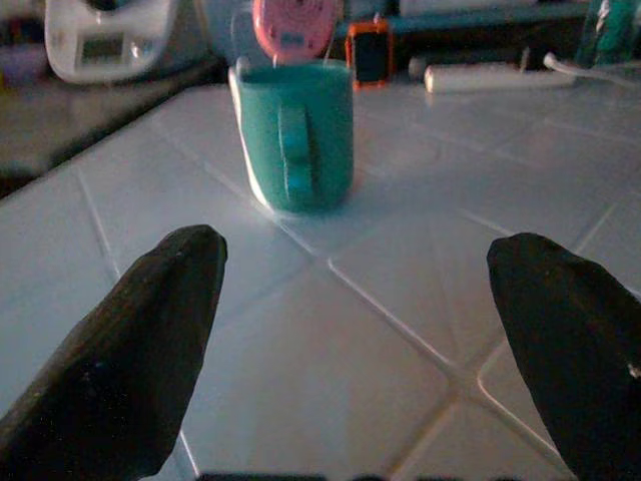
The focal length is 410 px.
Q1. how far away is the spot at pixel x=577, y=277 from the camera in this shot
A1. 0.074 m

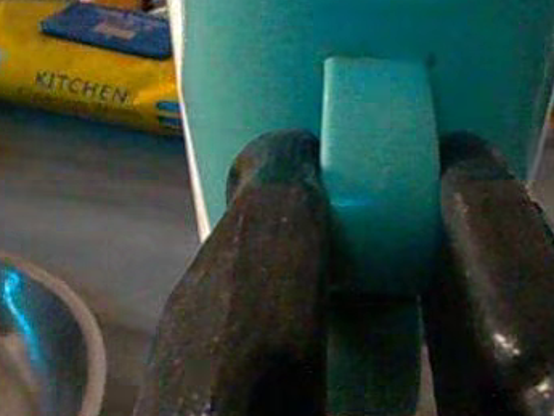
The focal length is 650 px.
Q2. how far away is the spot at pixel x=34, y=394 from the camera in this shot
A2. 0.219 m

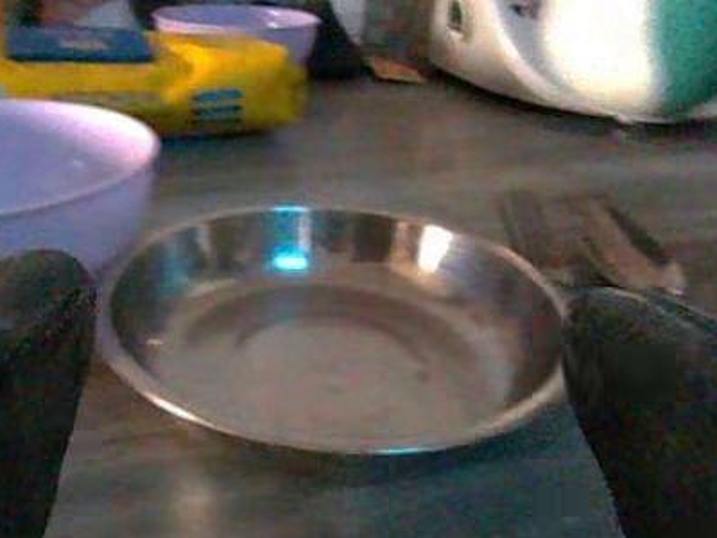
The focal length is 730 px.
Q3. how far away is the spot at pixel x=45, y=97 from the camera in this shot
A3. 0.389 m

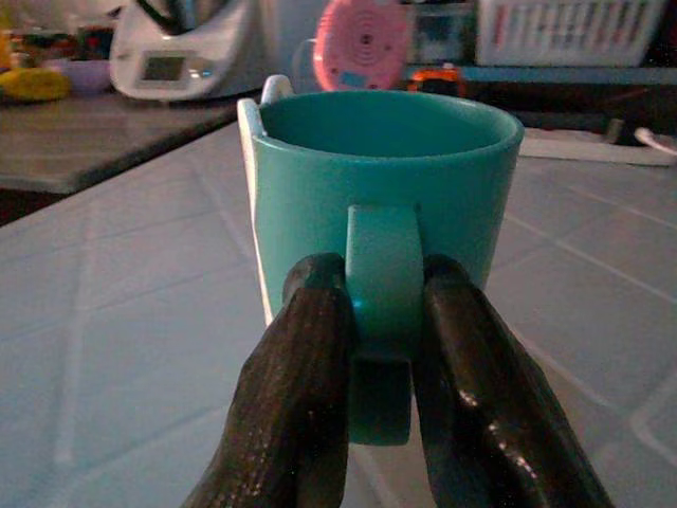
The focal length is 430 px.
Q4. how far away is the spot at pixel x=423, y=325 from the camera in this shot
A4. 0.076 m

